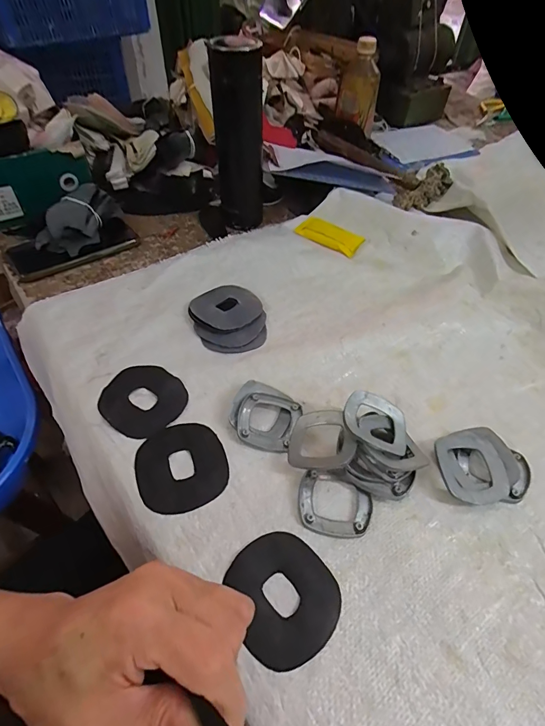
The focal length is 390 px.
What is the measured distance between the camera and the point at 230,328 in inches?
17.69

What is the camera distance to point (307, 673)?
257 mm

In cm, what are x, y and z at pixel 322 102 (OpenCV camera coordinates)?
(10.2, -52.8, 78.6)

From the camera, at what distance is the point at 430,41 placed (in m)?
0.839

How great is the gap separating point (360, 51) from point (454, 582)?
818 mm

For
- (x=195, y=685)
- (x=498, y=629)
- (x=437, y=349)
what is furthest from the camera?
(x=437, y=349)

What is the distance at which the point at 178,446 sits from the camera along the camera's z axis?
35.7cm

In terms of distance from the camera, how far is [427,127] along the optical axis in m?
0.912

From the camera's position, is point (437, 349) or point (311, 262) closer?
point (437, 349)

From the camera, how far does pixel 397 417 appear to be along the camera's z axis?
14.16 inches

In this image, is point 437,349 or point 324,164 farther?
point 324,164

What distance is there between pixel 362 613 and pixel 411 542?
0.069 m

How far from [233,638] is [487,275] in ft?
1.736

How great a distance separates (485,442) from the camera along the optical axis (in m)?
0.359

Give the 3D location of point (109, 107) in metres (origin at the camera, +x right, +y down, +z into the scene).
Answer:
(-0.267, -0.420, 0.636)

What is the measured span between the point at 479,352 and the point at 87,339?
45.0 centimetres

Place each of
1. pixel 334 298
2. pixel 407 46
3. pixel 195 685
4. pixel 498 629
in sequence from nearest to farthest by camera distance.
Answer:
pixel 195 685, pixel 498 629, pixel 334 298, pixel 407 46

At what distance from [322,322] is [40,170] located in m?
0.448

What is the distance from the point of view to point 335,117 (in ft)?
2.520

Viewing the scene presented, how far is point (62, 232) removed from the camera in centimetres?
51.5

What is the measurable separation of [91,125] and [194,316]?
1.432 ft

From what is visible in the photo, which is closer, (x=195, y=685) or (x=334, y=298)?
(x=195, y=685)

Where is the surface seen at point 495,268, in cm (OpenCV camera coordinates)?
(30.1, -12.8, 52.4)
